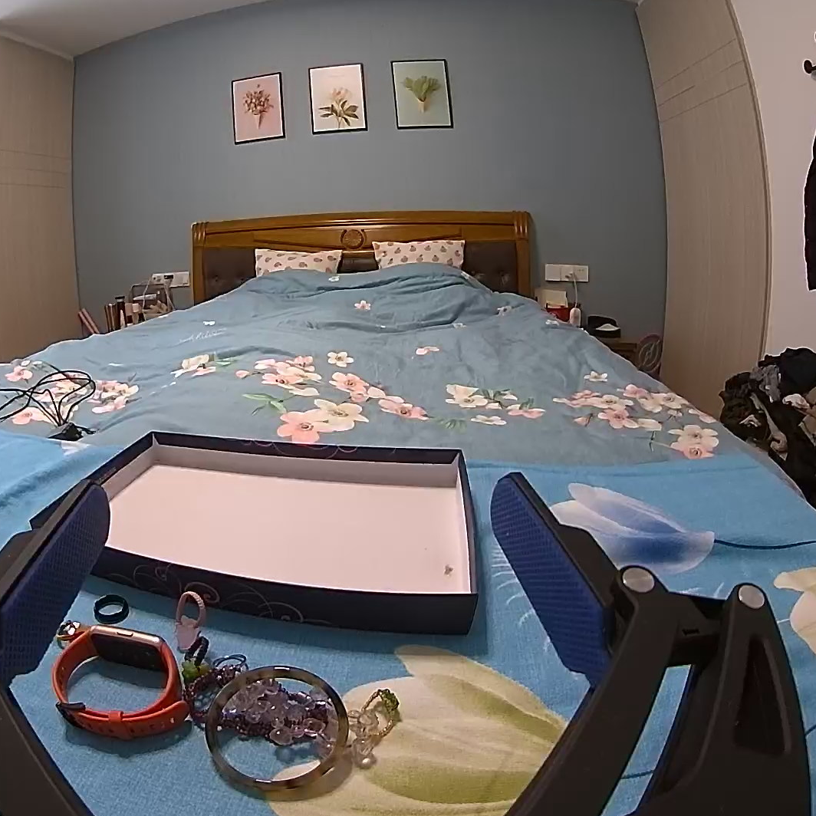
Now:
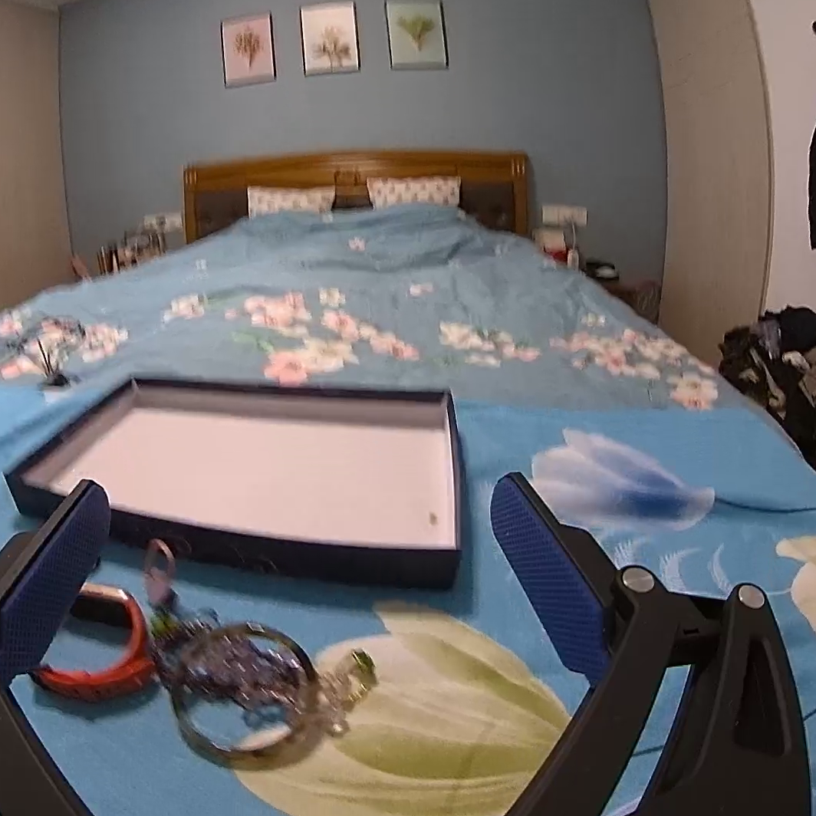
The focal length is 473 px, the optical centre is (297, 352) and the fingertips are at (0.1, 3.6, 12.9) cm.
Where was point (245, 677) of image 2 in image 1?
[276, 715]
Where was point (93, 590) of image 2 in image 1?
[124, 634]
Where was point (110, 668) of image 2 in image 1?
[143, 708]
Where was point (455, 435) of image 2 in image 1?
[467, 493]
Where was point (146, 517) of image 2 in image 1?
[174, 564]
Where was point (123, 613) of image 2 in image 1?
[156, 657]
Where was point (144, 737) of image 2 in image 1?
[178, 773]
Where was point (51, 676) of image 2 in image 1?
[84, 715]
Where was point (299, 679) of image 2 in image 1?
[328, 716]
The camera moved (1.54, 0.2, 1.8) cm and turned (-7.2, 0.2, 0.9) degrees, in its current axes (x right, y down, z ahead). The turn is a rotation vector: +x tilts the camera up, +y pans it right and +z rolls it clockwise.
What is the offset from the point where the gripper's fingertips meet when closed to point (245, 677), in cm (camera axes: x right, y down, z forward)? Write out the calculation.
Same point in image 1: (276, 715)
Lens distortion: too large to triangulate
Depth by eye: about 16.9 cm
Right of the camera: about -2.3 cm
Down from the camera: about 14.1 cm
Offset = (right, down, depth) - fingertips = (-2.3, 14.1, 16.9) - (0.1, 3.6, 12.9) = (-2.4, 10.5, 4.0) cm
If I closed now, would that point be between the fingertips? no
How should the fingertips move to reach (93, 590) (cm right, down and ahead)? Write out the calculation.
Same point in image 1: (124, 634)
Lens distortion: too large to triangulate
Depth by eye: about 19.9 cm
Right of the camera: about -10.3 cm
Down from the camera: about 11.9 cm
Offset = (right, down, depth) - fingertips = (-10.3, 11.9, 19.9) - (0.1, 3.6, 12.9) = (-10.4, 8.3, 7.0) cm
If I closed now, would that point be between the fingertips? no
